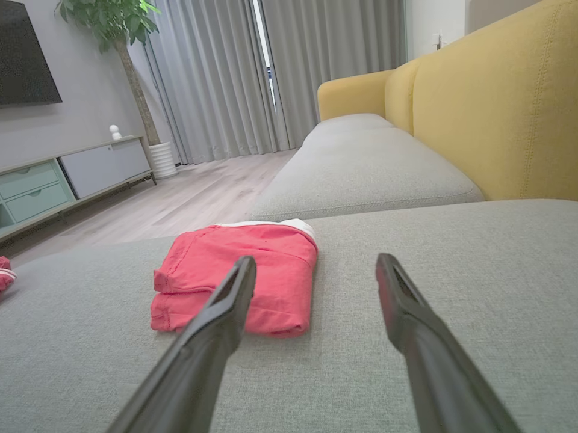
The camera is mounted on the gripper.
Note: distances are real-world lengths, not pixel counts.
The distance separating the spot at 125,66 and the spot at 293,386 is roughly 3.66 meters.
The distance separating the spot at 468,213 and the spot at 253,68 is roughly 3.62 meters.
The distance separating the spot at 350,417 and the spot at 345,142 is roughly 1.14 meters.
The estimated depth of the spot at 293,386 from the camera is 0.20 meters.
Relative to the camera, the spot at 253,68 is deeper than the spot at 345,142 by 2.33 meters.
Looking through the camera, the spot at 468,213 is about 0.41 meters away.
In the comparison between the spot at 369,113 and the spot at 350,417, the closer to the camera is the spot at 350,417.
